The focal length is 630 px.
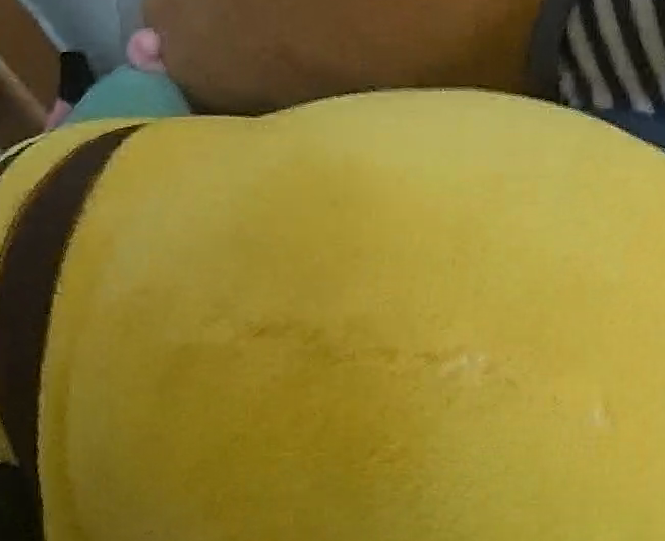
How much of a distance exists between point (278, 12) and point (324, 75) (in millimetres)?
30

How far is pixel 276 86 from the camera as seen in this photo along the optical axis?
0.811 feet

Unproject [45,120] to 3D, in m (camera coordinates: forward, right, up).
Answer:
(0.637, -0.322, 0.178)

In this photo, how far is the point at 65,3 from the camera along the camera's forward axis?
24.35 inches

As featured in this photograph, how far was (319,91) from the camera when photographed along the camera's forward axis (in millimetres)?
238

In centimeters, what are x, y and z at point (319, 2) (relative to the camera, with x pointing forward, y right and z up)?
(20.0, -0.7, 9.1)

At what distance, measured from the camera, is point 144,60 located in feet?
0.965

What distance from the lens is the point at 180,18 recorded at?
270 millimetres

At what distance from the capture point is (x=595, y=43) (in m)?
0.162

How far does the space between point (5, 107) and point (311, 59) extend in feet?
1.752

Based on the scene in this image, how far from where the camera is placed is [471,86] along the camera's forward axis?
0.653ft

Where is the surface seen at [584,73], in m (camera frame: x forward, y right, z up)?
(0.170, 0.071, 0.062)

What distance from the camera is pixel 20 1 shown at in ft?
1.917

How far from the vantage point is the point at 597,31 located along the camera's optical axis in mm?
160
